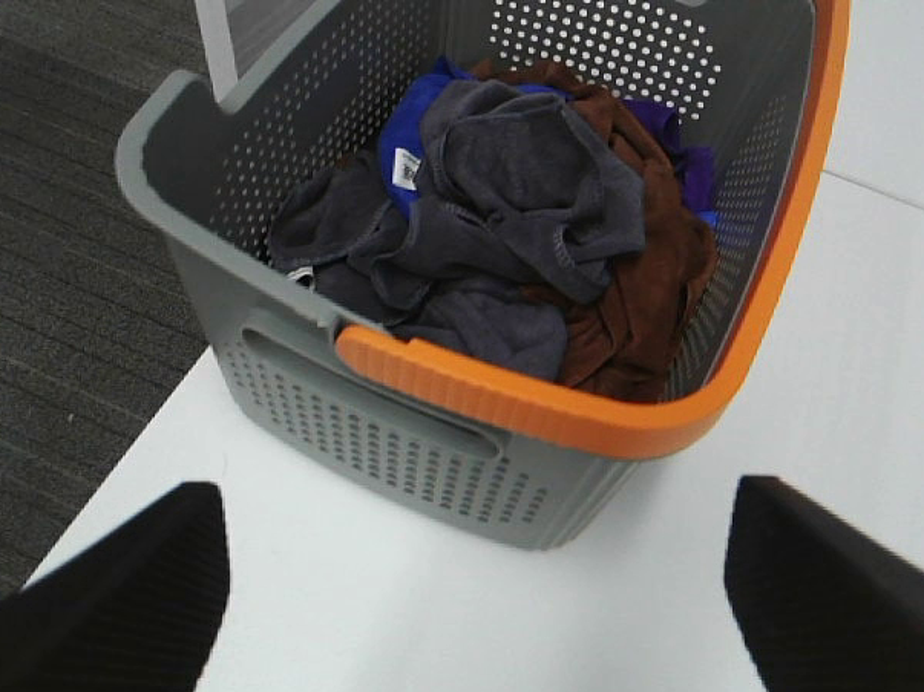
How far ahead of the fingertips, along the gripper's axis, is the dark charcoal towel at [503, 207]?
Estimated 13.2in.
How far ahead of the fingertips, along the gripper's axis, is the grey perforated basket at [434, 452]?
Estimated 7.9in.
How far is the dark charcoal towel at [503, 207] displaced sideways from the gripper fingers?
About 0.8in to the right.
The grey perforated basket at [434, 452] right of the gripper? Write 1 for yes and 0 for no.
0
